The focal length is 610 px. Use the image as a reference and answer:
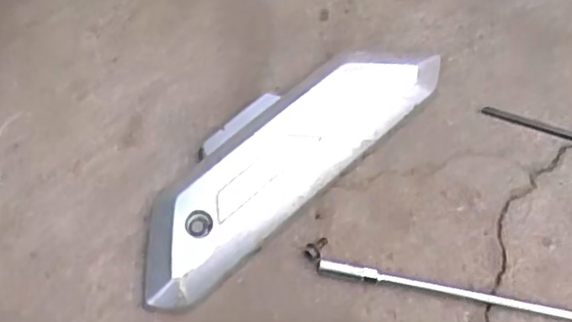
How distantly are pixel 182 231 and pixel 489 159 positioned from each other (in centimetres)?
27.6

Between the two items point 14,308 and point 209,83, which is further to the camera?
point 209,83

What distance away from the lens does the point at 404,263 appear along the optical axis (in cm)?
52.2

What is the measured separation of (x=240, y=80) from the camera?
569mm

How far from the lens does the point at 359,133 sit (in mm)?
533

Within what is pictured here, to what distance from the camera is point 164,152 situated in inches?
21.52

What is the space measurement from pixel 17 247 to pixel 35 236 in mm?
17

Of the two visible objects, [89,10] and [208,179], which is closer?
[208,179]

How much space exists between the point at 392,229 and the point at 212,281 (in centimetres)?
16.0

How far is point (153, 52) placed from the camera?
0.577 meters

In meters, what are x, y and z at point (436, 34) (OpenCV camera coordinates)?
(0.144, -0.121, 0.586)

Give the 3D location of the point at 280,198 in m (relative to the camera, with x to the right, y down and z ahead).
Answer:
(-0.005, 0.031, 0.514)

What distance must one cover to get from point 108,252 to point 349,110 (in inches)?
9.37

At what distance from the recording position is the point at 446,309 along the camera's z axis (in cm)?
51.2

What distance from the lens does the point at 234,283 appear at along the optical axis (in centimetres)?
51.3

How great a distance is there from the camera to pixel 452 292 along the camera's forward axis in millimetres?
517

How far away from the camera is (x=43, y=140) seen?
54.7 cm

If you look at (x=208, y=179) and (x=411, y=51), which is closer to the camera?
(x=208, y=179)

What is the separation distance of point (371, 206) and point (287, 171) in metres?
0.082

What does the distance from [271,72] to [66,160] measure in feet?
0.653

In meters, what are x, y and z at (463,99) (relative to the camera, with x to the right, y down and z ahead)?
(0.164, -0.057, 0.564)
